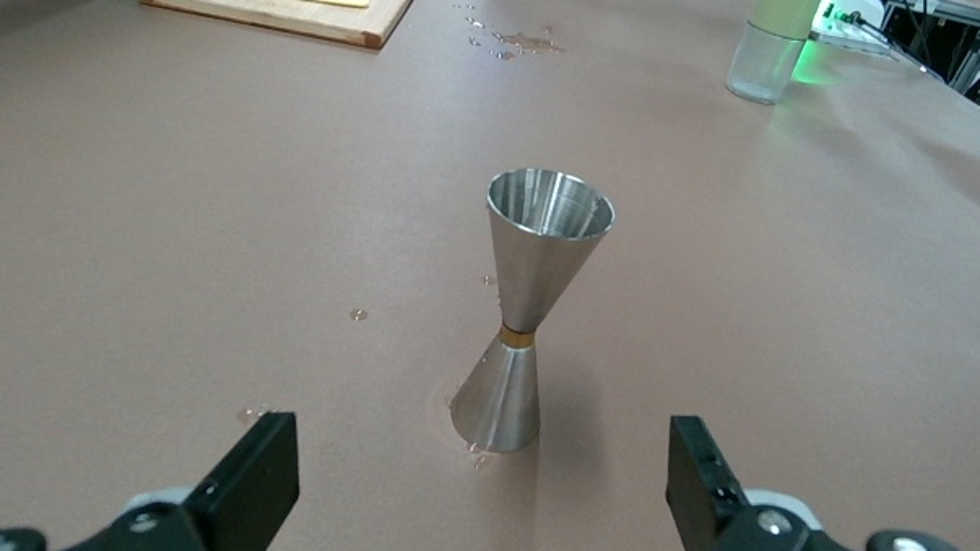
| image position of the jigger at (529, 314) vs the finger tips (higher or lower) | higher |
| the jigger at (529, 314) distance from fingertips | 8.2 cm |
